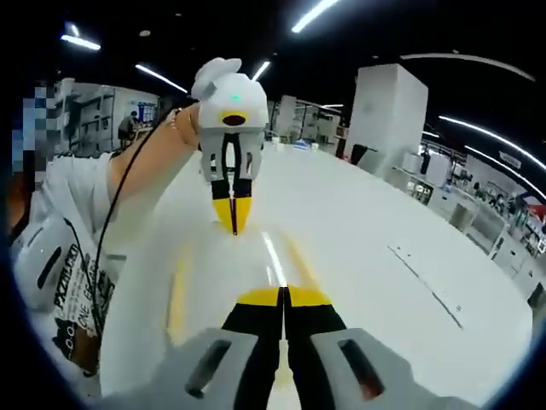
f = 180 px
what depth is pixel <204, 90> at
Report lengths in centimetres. 14.7 cm
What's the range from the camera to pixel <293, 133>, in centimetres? 603.1 cm
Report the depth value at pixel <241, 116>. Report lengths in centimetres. 16.4 cm
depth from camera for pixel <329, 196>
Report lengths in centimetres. 62.9 cm
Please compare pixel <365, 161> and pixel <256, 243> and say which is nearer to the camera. Pixel <256, 243>
